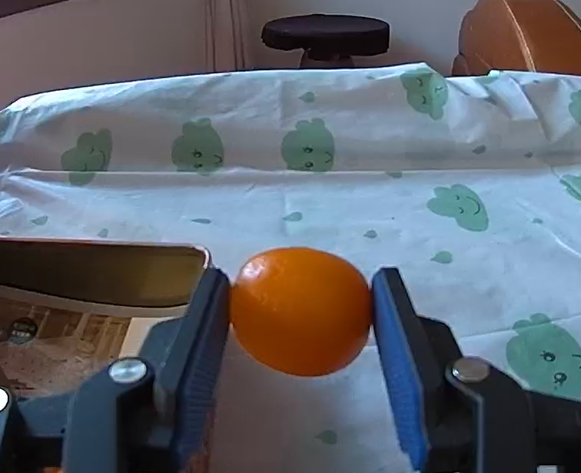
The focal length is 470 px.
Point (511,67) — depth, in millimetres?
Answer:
1260
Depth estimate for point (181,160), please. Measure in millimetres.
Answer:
381
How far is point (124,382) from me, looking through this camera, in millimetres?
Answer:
79
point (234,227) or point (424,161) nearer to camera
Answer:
point (234,227)
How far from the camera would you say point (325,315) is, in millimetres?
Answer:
115
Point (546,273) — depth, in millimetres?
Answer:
259
